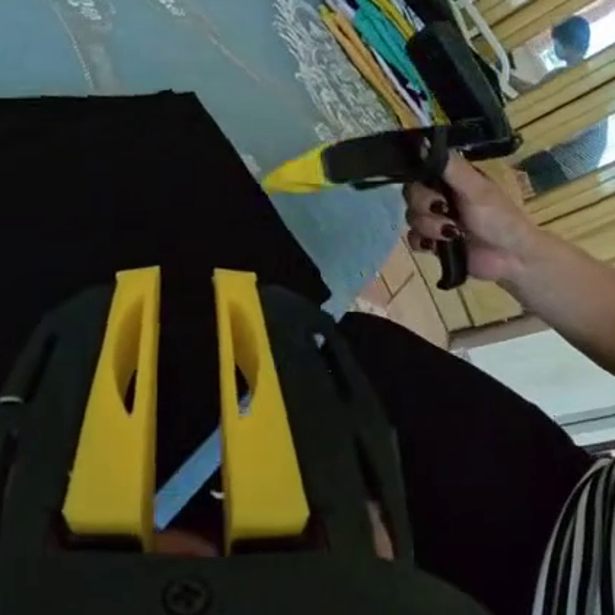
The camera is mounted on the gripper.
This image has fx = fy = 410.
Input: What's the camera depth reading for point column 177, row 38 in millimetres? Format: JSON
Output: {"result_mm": 366}
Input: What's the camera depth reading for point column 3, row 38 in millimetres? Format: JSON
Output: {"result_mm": 218}
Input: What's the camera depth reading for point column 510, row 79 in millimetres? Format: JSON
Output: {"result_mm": 1392}
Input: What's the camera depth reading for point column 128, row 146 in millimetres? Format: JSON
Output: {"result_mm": 268}
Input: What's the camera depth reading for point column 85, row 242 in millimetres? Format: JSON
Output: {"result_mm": 222}
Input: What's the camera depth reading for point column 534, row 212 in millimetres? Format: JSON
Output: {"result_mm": 1664}
